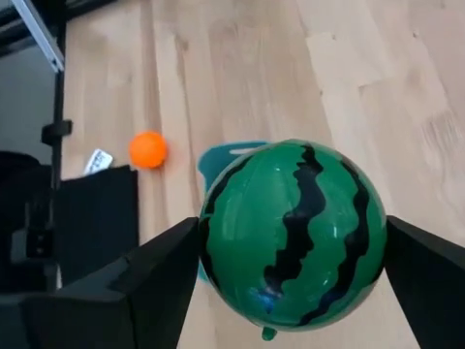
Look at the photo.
[request] What is the depth gap between the gripper fingertips and the round orange toy fruit located at (146,148), along the approach direction only? I need it in centimetres. A rough figure will do.
[reply] 31 cm
[request] What is the Euclidean distance from the gripper fingertips to the dark green striped fruit located at (293,231)? I need it in centimetres. A rough figure will do.
[reply] 3 cm
[request] The round orange toy fruit located at (146,148): left or right of the hand?
[reply] left
